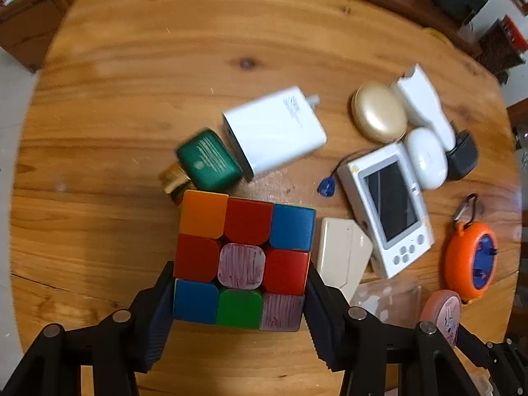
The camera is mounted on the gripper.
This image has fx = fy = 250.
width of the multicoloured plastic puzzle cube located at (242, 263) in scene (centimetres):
5.4
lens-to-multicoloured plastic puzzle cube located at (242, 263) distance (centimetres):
9.7
